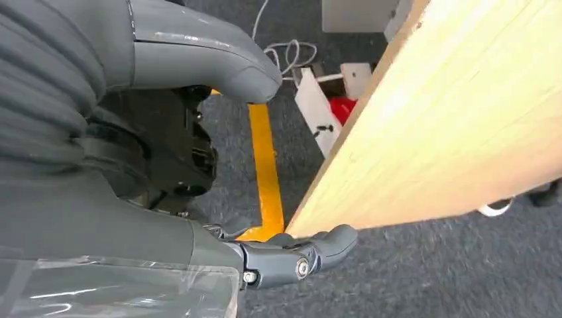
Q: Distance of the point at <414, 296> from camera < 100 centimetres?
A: Yes
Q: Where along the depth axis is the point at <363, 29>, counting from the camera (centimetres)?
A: 114.3 centimetres
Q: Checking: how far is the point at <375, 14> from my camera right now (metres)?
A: 1.100 metres
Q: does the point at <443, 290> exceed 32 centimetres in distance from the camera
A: Yes
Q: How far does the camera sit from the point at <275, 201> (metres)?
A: 0.807 metres
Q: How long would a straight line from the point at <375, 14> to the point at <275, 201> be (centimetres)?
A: 83.2 centimetres
